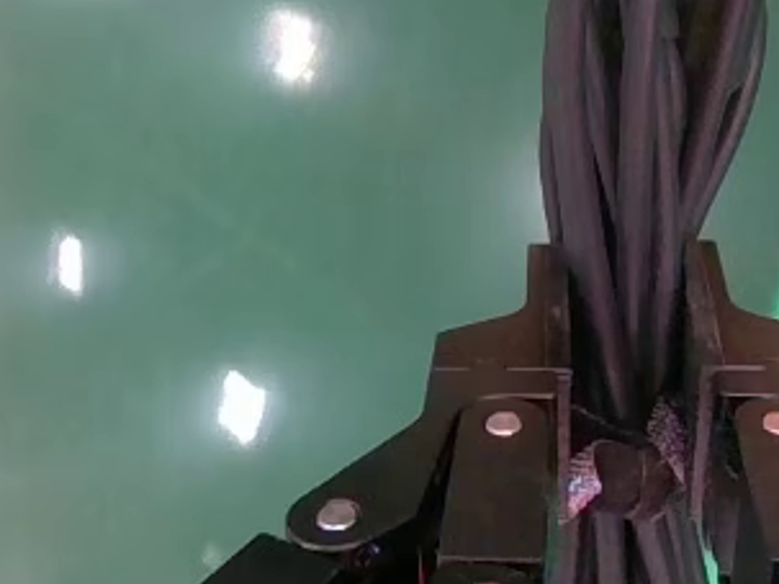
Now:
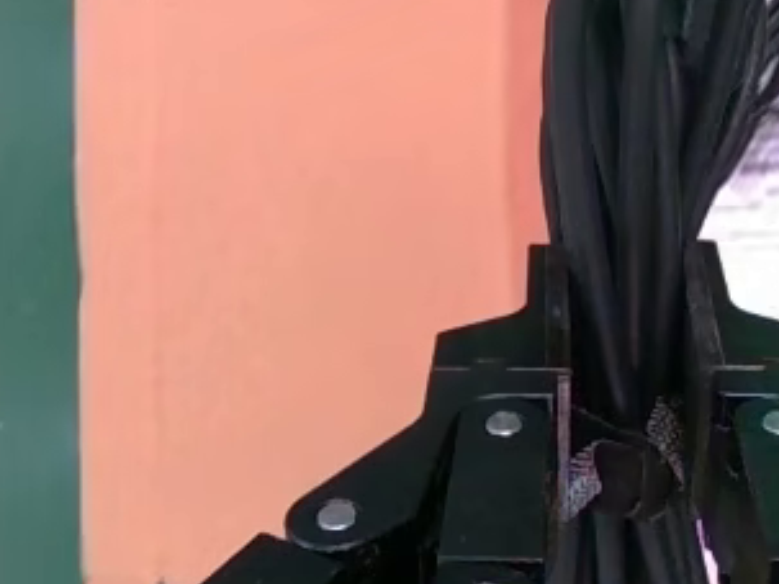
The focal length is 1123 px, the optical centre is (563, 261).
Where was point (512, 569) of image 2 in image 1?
on the gripper
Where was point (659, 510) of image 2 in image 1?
moved
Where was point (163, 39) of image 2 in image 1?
out of view
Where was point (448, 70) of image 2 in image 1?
out of view
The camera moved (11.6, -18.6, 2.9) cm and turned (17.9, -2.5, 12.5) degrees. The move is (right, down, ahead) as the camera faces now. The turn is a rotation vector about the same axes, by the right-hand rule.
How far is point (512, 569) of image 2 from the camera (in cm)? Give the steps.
In image 1: it moves with the camera, so can't triangulate
Depth: about 9.7 cm
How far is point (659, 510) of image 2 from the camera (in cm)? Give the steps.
In image 1: it moved, so can't triangulate
Depth: about 15.1 cm
